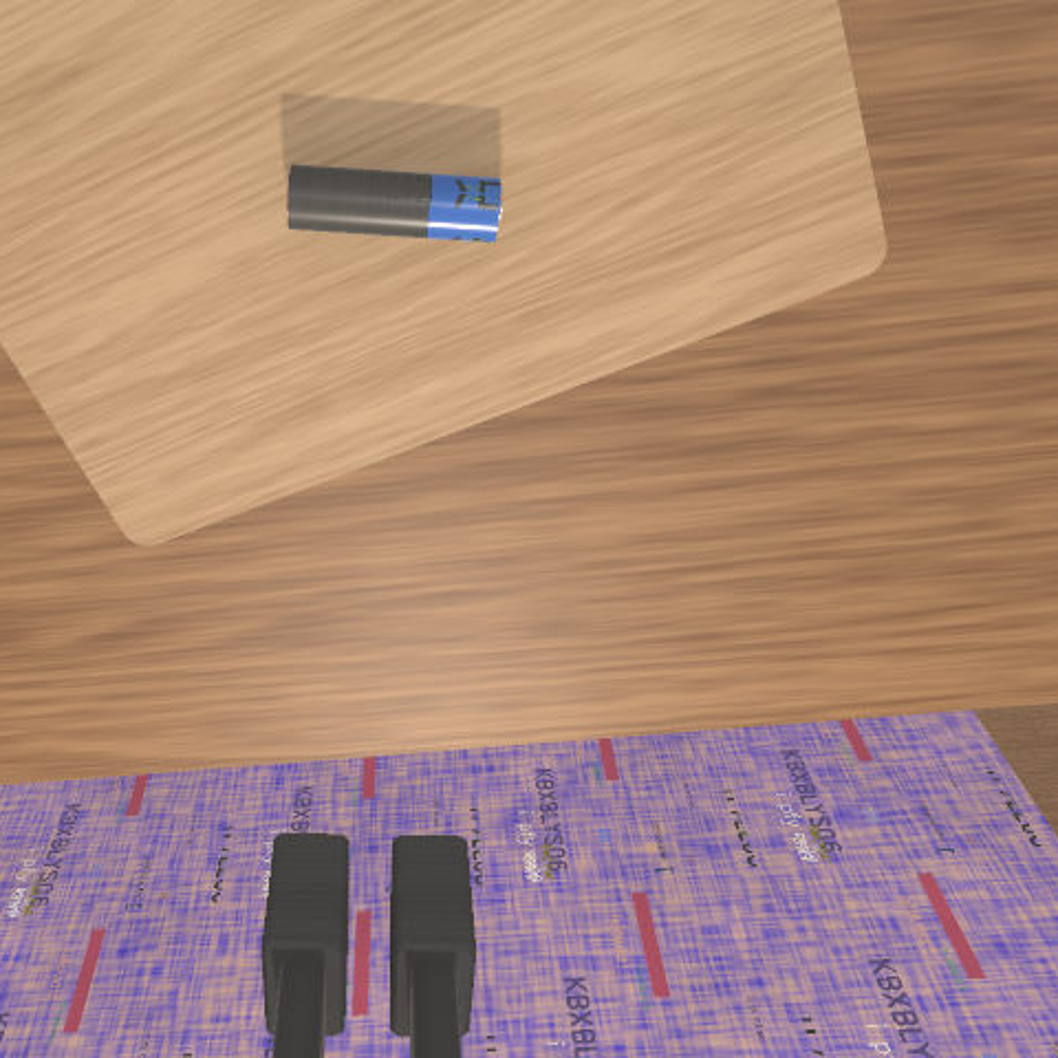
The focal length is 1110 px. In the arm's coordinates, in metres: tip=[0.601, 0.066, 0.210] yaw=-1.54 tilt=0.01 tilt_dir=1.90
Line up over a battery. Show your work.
Battery: at (393, 203)
Spot straight below the gripper: (391, 225)
Offset right in the image ≈ 0.000 m
Offset up in the image ≈ 0.007 m
Image right, in the arm's axes = (cos(yaw), sin(yaw)) = (cos(-1.54), sin(-1.54)) = (0.031, -1.000)
Image up, in the arm's axes = (-sin(yaw), cos(yaw)) = (1.000, 0.031)
Move = offset right · image right + offset up · image up = 0.000 · (0.031, -1.000) + 0.007 · (1.000, 0.031) = (0.007, 0.000) m
Goal = tip + move = (0.601, 0.066) + (0.007, 0.000) = (0.608, 0.066) m
Length of the move = √(0.007² + 0.000²) = 0.007 m
Lined up already (within 0.02 m)? 0.007 < 0.02, so yes
